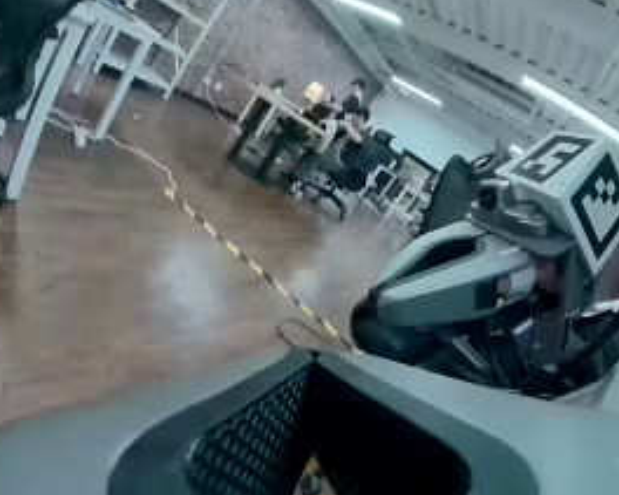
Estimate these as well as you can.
farther of the point at (94,167) and the point at (90,226): point at (94,167)
the point at (15,205) observed depth (feet): 3.8
real distance the point at (331,327) to the point at (90,226) (feet): 4.4
the point at (432,317) distance from viewpoint (feet): 0.7
